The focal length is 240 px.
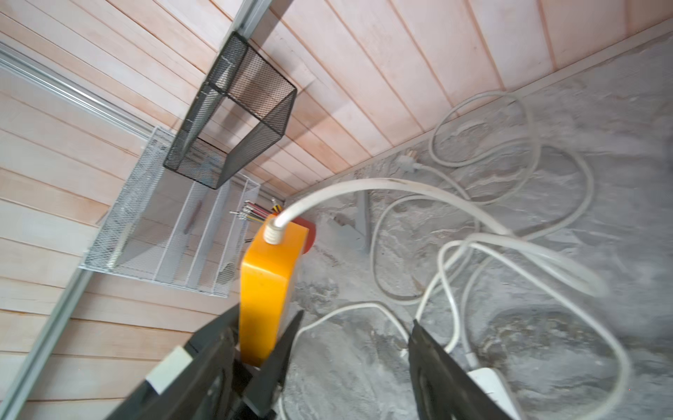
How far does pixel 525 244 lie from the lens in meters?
0.303

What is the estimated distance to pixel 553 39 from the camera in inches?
13.42

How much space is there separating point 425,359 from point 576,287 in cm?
30.6

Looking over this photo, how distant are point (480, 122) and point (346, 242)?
345mm

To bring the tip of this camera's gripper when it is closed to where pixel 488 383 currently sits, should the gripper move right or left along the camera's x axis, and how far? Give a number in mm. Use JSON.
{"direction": "right", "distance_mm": 186}

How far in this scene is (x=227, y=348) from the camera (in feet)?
0.287

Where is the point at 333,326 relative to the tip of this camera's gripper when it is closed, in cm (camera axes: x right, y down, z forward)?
(2.2, 18.2, 39.6)

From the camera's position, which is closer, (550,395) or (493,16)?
(550,395)

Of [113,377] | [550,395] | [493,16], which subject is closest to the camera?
[550,395]

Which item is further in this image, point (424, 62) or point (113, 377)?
point (113, 377)

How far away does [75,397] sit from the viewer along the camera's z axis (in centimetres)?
49.0

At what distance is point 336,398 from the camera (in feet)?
1.395

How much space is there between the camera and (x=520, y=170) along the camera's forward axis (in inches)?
13.44

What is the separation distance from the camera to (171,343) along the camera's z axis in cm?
61.5

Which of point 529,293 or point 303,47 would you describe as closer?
point 529,293

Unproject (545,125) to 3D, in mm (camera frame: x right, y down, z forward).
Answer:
(323, -110, 339)

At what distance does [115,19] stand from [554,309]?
2.593 ft

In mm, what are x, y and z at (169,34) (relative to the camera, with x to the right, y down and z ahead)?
(-285, -300, 436)

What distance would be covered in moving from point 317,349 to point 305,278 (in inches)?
6.55

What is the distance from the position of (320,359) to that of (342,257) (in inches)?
7.93

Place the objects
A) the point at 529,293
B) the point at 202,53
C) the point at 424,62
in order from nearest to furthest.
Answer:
1. the point at 529,293
2. the point at 424,62
3. the point at 202,53

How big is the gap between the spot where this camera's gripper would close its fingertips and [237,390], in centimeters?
14.6

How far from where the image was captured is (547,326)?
26.4cm

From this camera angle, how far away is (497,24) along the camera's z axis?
1.111 feet

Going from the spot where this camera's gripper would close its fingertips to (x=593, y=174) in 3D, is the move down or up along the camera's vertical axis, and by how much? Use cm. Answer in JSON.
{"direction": "up", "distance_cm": 8.7}

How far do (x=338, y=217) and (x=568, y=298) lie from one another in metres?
0.427

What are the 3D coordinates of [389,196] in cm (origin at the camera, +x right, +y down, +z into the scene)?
(14.5, -2.2, 50.8)
